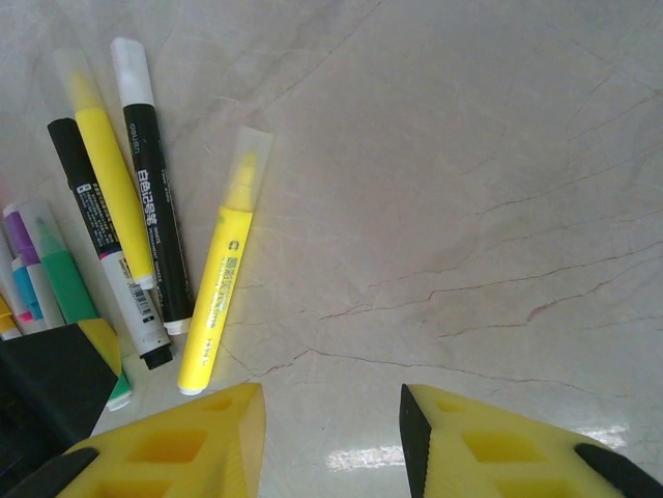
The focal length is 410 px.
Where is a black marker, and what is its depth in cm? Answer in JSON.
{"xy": [130, 61], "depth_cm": 19.5}
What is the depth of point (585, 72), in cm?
12.8
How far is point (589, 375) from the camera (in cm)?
13.7
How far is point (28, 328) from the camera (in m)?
0.27
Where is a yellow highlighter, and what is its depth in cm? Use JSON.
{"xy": [254, 144], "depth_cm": 17.9}
